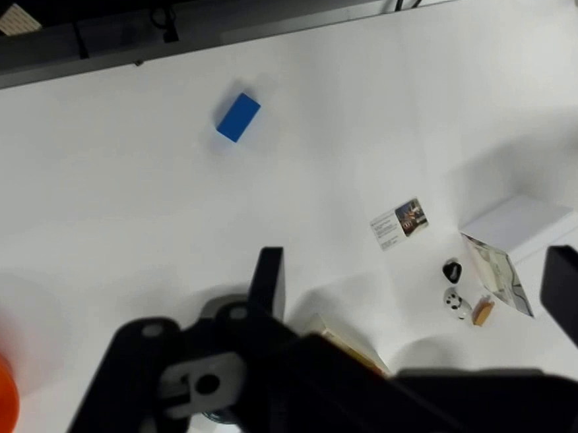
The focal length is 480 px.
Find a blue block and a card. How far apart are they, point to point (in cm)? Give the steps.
Blue block: at (239, 115), depth: about 64.1 cm
Card: at (401, 223), depth: about 73.8 cm
Difference across the image: about 27.3 cm
Depth difference = 73.8 - 64.1 = 9.7 cm
Total distance = sqrt(difference across the image^2 + depth difference^2) = sqrt(27.3^2 + 9.7^2) = 29.0 cm
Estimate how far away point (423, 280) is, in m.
0.766
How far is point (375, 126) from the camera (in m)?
0.700
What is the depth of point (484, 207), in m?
0.765
